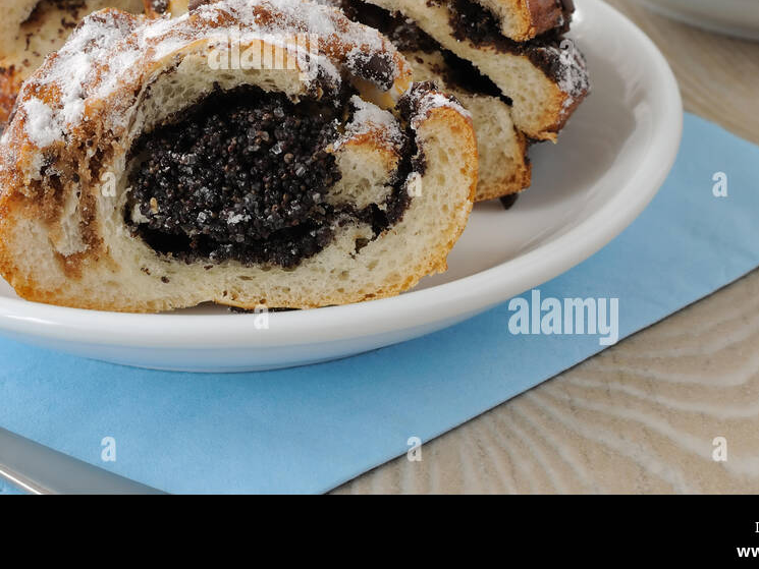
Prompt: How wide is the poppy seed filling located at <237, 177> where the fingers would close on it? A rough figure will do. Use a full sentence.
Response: The span of the poppy seed filling located at <237, 177> from edge to edge is 4 cm.

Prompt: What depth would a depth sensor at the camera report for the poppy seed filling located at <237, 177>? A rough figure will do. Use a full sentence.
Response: The distance between the camera and the poppy seed filling located at <237, 177> comes out to 32 cm.

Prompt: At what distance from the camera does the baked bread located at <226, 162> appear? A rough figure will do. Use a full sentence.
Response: Relative to the camera, the baked bread located at <226, 162> sits at a depth of 32 cm.

